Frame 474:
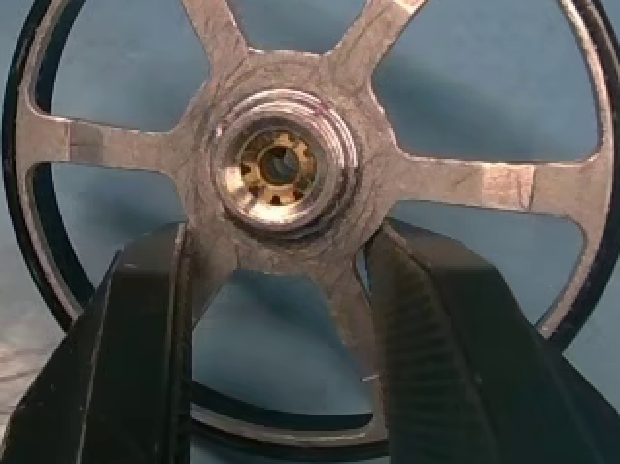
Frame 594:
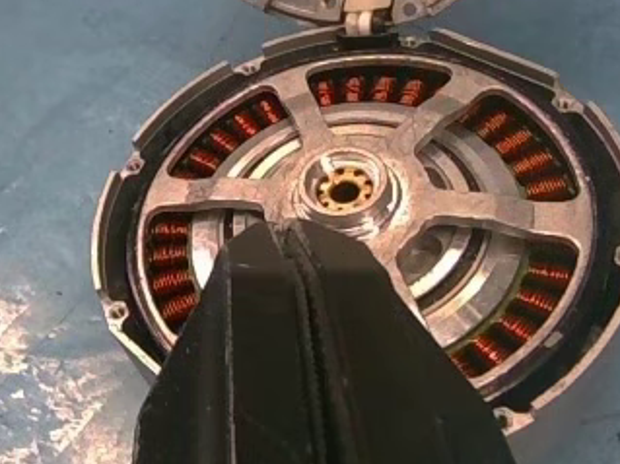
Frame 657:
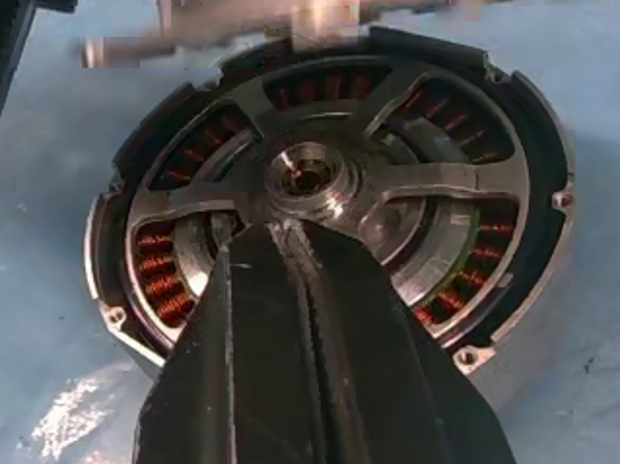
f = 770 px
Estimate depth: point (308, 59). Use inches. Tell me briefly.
Around 6.7 inches.
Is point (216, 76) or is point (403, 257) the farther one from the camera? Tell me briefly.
Point (216, 76) is further.
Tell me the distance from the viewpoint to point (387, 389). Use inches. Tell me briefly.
That's 2.7 inches.
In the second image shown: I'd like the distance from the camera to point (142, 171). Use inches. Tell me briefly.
6.2 inches.
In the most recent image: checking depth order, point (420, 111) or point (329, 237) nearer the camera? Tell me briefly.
Point (329, 237) is nearer the lens.
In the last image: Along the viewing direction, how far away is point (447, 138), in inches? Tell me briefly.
Looks like 6.2 inches.
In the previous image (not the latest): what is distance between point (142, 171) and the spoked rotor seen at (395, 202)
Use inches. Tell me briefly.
They're about 2.1 inches apart.
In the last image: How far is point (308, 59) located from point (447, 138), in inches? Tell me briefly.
Just about 1.4 inches.
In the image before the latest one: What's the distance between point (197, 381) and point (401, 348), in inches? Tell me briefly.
About 0.8 inches apart.
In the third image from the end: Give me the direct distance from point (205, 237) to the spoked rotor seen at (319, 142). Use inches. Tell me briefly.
About 0.7 inches, straight-line.
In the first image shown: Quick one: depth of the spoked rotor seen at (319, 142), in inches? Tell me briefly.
Roughly 3.7 inches.
